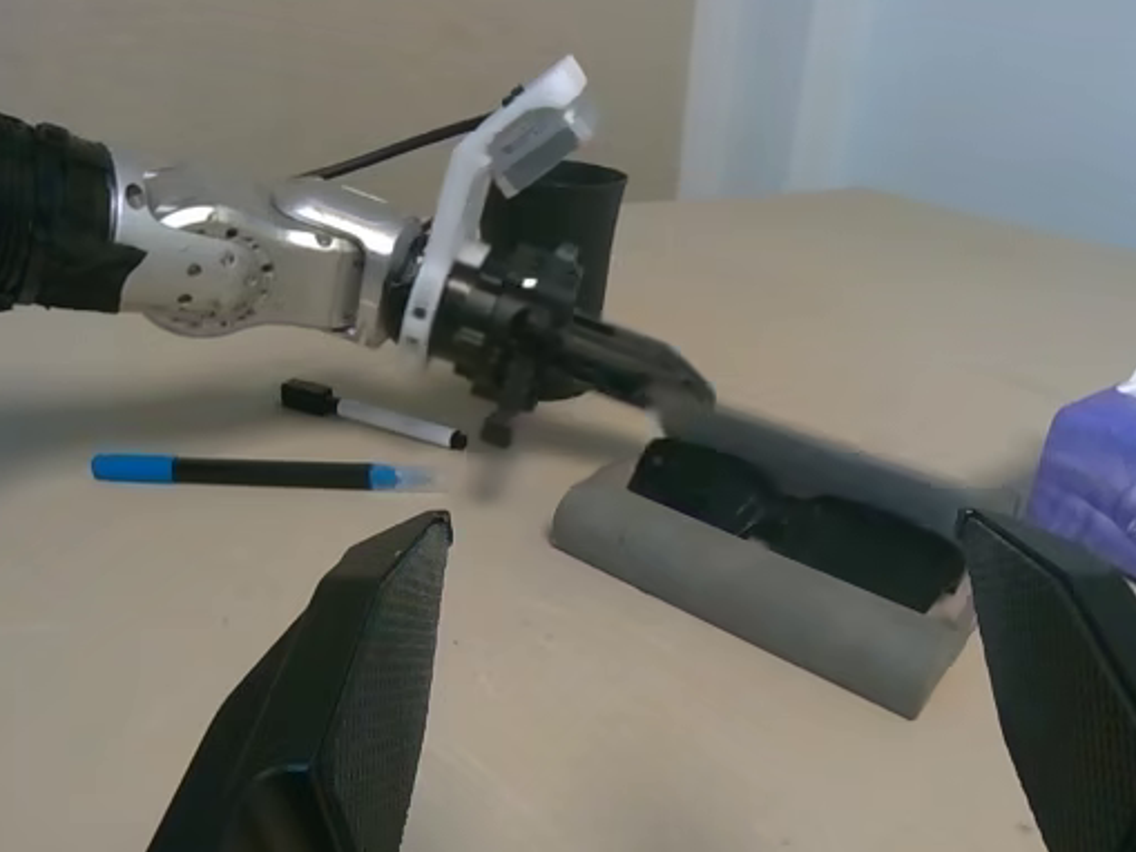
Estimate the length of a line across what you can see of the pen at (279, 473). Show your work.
Physical span ≈ 14.5 cm
Opposite edges: (92, 467), (429, 478)
Span in pixels = √((429 − 92)² + (478 − 467)²) = 337 px
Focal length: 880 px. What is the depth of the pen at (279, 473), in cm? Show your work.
Depth = focal length × physical span ÷ span in pixels = 880 × 14.5 ÷ 337 = 37.9 cm
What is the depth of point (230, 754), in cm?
7.8
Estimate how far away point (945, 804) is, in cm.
27.1
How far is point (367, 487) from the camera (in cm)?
39.9
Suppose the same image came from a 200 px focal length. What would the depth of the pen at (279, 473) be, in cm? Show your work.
Depth = focal length × physical span ÷ span in pixels = 200 × 14.5 ÷ 337 = 8.6 cm
